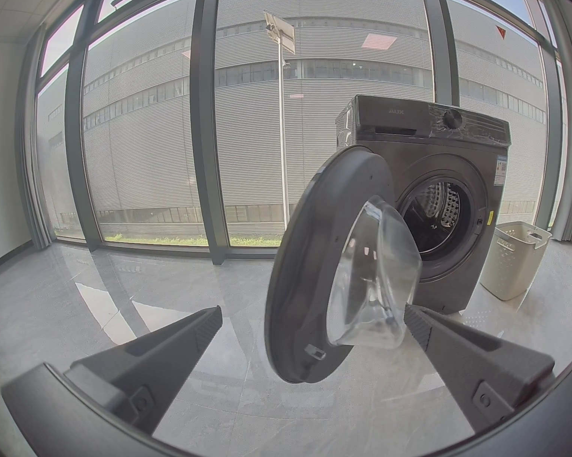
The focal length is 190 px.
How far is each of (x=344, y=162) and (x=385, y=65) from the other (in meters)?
1.142

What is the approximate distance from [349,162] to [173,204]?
54.90 inches

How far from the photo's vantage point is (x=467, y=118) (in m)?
0.364

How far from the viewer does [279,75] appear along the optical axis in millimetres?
906

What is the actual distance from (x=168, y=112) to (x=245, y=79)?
542 millimetres

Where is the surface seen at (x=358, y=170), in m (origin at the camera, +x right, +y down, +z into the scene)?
(0.090, -0.072, 0.226)

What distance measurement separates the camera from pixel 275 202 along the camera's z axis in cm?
121.5

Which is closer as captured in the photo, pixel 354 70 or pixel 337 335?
pixel 337 335

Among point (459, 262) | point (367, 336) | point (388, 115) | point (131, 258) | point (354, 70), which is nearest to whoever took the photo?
point (367, 336)

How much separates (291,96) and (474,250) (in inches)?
45.77

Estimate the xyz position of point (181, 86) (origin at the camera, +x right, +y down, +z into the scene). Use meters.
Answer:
(-0.683, -0.861, 0.961)

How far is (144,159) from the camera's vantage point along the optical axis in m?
1.188

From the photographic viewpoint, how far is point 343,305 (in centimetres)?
24.3

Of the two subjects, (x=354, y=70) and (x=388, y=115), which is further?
(x=354, y=70)

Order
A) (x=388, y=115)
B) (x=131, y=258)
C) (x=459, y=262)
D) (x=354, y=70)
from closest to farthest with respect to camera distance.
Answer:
(x=388, y=115) → (x=459, y=262) → (x=354, y=70) → (x=131, y=258)

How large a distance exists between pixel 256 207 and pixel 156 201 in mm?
772

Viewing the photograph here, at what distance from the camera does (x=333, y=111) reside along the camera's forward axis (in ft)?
3.135

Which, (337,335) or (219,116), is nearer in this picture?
(337,335)

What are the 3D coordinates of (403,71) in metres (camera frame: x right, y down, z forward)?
(0.673, -0.921, 0.791)

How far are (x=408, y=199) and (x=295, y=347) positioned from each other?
1.621ft

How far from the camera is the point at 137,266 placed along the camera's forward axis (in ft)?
4.071

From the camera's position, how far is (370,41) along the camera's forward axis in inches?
29.54

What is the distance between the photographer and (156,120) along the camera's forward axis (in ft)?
3.500
